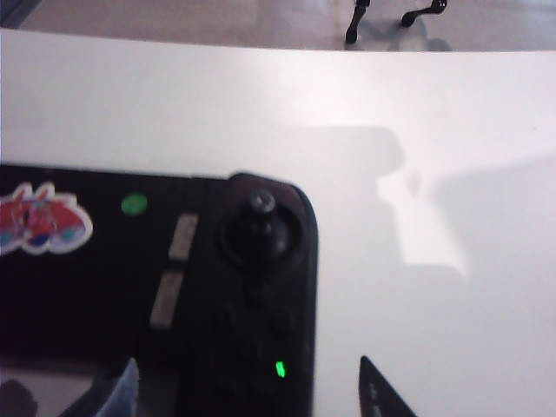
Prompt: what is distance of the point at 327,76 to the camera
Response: Approximately 9.8 inches.

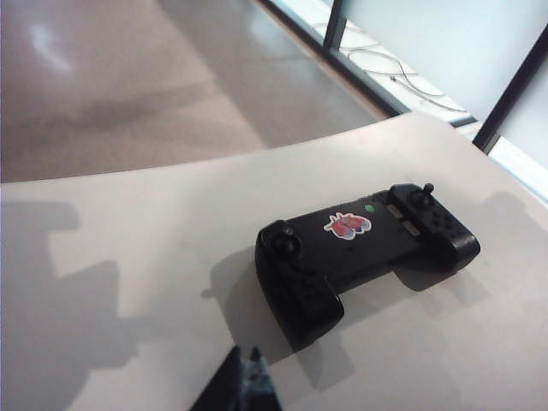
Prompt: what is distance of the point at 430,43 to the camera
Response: Approximately 66.1 inches.

